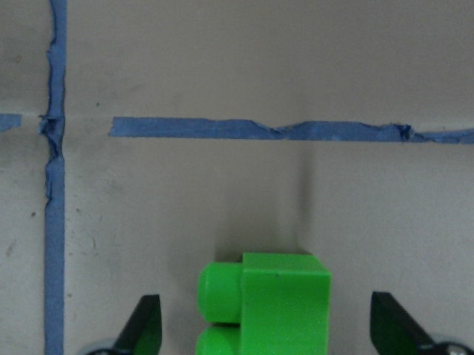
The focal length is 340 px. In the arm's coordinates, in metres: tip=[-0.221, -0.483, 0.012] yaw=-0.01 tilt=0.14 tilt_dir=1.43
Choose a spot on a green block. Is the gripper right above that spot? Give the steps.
Green block: pixel (278, 302)
Going straight down, the gripper lands at: (263, 301)
Offset right in the picture ≈ 0.005 m
Offset up in the picture ≈ 0.004 m
Picture right, in the arm's axes = (cos(yaw), sin(yaw)) = (cos(-0.01), sin(-0.01)) = (1.000, -0.010)
Picture up, in the arm's axes = (-sin(yaw), cos(yaw)) = (0.010, 1.000)
Move = offset right * picture right + offset up * picture up = 0.005 * (1.000, -0.010) + 0.004 * (0.010, 1.000) = (0.005, 0.004) m
Target = tip + move = (-0.221, -0.483) + (0.005, 0.004) = (-0.216, -0.479) m
Distance to move = sqrt(0.005^2 + 0.004^2) = 0.006 m
Lined up (within 0.02 m)? 0.006 < 0.02, so yes
